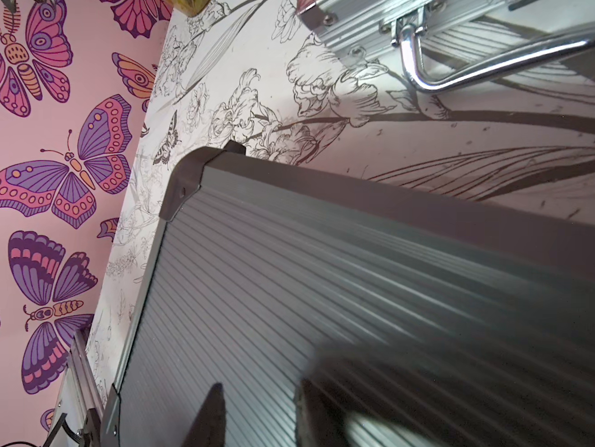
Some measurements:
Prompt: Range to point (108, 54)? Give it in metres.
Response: Looks like 0.552m.

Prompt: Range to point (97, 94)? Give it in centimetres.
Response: Looks like 55.1cm.

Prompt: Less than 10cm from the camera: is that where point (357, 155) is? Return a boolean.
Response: False

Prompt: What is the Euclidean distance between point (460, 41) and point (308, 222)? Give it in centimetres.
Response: Somewhere around 15.5cm.

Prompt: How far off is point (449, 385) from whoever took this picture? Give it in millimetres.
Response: 73mm.

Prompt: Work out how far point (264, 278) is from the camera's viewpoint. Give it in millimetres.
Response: 117mm.

